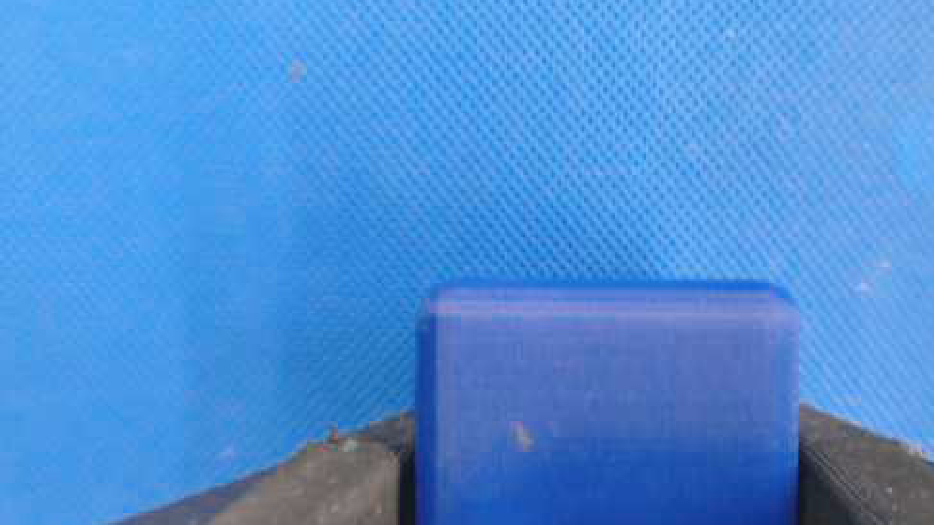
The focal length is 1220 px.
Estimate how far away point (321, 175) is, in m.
0.170
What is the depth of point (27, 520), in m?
0.175
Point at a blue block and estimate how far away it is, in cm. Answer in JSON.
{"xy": [608, 427], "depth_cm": 13.1}
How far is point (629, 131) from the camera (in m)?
0.170
